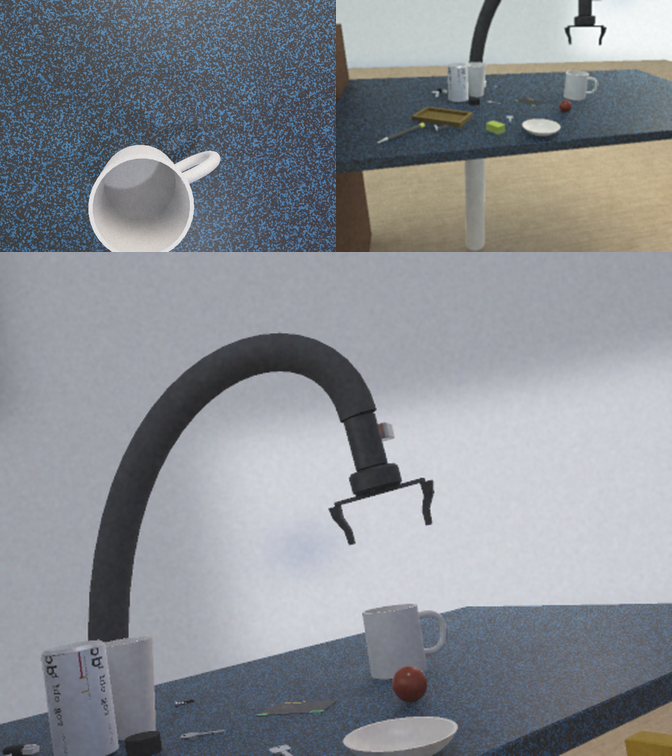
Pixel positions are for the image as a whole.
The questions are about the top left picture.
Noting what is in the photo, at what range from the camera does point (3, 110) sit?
0.309 meters

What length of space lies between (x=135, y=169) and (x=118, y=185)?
0.023 m

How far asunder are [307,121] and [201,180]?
128 mm

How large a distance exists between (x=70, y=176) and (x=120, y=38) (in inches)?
5.75

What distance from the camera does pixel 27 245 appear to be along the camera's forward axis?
0.314 meters

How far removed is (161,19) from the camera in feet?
1.061

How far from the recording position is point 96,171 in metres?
0.320

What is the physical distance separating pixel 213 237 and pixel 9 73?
0.262 metres

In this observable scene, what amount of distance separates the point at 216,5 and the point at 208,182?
0.601ft

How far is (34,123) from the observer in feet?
1.025

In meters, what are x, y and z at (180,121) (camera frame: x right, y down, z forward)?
(0.012, -0.005, 0.327)

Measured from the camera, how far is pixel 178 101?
1.072 ft

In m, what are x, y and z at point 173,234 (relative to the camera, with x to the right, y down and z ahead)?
(0.004, 0.084, 0.251)

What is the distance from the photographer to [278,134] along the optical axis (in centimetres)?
33.8

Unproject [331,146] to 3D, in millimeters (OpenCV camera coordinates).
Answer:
(172, 22, 344)

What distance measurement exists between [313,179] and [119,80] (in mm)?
227

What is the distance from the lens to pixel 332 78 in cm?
34.3

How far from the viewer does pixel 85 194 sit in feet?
1.047
